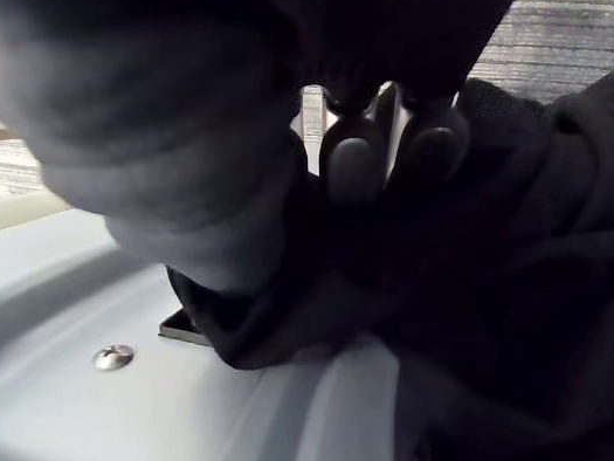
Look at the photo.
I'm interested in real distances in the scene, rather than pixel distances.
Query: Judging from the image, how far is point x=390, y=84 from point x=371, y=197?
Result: about 1.1 inches
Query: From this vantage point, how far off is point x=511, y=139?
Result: about 3.6 inches
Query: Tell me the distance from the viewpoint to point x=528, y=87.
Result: about 15.3 inches
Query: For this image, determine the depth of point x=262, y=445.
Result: about 3.2 inches
